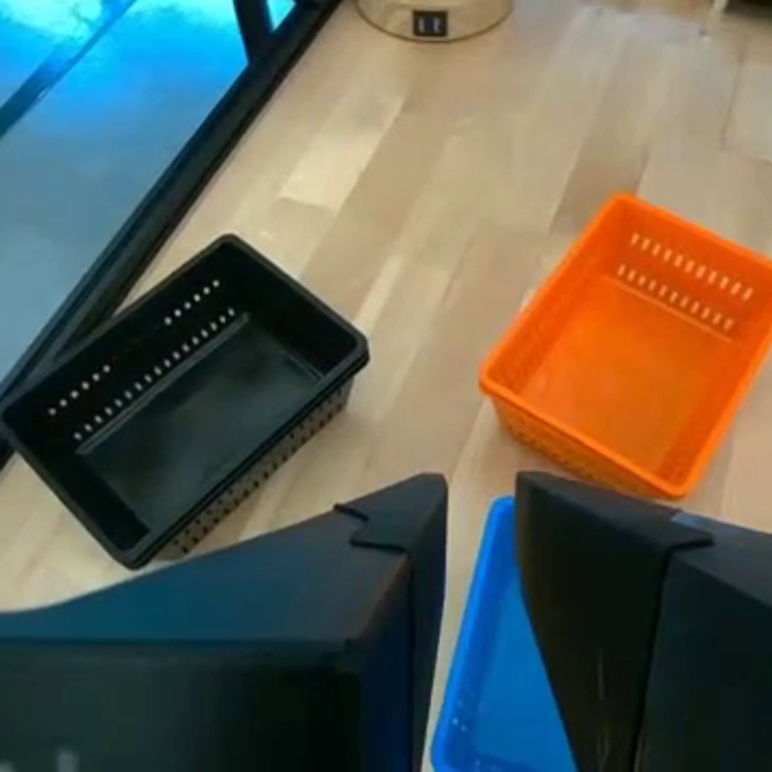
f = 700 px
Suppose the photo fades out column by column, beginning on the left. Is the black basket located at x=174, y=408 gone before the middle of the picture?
yes

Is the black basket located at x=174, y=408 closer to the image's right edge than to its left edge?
no

